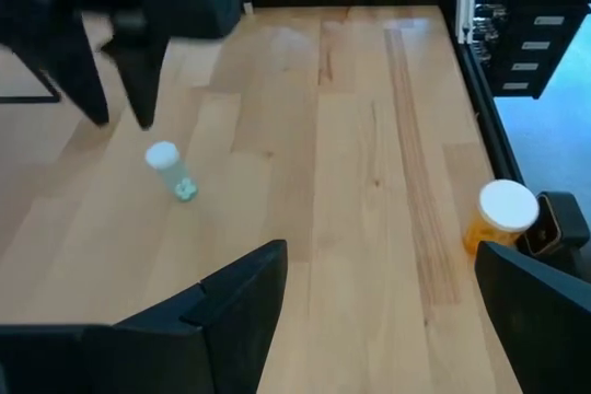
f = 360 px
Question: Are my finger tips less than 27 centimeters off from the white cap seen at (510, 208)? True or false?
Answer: True.

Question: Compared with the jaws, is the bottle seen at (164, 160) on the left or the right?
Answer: left

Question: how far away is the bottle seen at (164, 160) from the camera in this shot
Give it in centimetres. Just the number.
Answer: 30.8

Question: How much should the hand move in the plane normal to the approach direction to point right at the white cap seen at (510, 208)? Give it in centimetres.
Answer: 11.4 right, 4.4 down

